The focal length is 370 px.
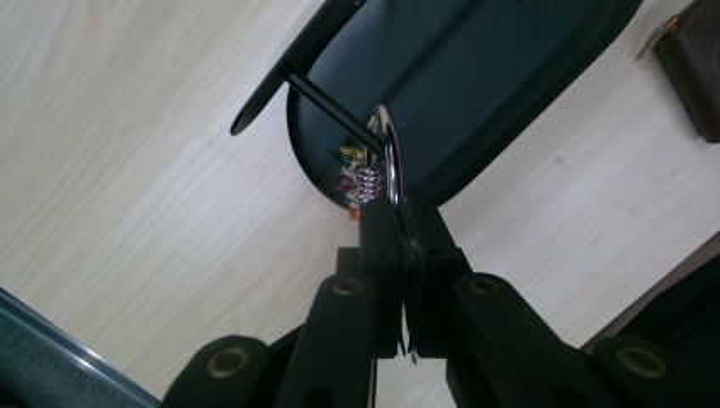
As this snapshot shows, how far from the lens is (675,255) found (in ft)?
1.06

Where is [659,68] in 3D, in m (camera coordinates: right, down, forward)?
(0.237, -0.107, 0.290)

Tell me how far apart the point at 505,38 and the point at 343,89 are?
0.422 feet

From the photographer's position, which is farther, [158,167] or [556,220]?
[556,220]

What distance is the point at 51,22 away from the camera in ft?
0.88

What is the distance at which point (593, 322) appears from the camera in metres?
0.34

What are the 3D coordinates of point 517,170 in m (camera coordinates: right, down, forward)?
(0.130, -0.028, 0.304)

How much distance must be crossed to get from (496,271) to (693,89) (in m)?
0.20

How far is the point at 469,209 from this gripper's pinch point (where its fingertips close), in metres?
0.21

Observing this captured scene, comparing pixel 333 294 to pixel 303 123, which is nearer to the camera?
pixel 333 294

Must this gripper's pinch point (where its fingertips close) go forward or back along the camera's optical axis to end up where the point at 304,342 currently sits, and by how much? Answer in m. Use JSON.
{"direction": "back", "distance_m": 0.057}

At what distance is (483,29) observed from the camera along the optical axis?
276 millimetres

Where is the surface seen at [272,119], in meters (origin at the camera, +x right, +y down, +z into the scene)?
(-0.069, -0.066, 0.288)

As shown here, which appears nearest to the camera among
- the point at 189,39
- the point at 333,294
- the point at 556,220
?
the point at 333,294

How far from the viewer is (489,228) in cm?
31.4

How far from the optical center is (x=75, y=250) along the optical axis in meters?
0.31

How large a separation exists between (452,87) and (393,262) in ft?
0.78

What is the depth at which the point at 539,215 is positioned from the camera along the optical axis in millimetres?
313

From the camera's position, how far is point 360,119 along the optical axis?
0.29 meters

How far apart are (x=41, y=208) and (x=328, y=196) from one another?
234 millimetres

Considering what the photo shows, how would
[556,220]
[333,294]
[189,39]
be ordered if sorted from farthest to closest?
[556,220] → [189,39] → [333,294]

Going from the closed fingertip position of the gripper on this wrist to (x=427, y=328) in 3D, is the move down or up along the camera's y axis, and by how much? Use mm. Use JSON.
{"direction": "down", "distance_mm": 20}

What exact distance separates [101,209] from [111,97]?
9.1 cm

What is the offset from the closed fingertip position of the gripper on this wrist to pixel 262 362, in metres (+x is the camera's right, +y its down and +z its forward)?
(-0.024, 0.016, -0.059)

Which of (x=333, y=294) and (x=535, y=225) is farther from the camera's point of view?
(x=535, y=225)

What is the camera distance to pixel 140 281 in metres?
0.31

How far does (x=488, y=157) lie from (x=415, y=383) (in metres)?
0.22
